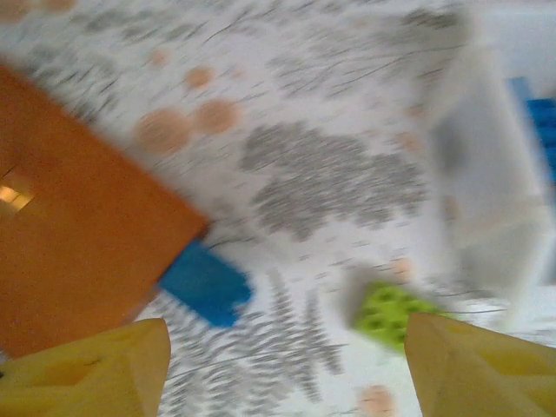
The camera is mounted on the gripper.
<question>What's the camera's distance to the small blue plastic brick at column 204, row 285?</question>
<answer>17.5 cm</answer>
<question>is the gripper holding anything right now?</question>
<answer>no, nothing between the fingers</answer>
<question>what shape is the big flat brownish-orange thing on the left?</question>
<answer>it looks rectangular with straight edges, though part of it is out of view.</answer>
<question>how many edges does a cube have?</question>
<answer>a cube has 12 edges.</answer>
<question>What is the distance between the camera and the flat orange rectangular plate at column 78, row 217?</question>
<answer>19.9 cm</answer>
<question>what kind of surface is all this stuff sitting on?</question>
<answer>a white surface with a grey plant print</answer>
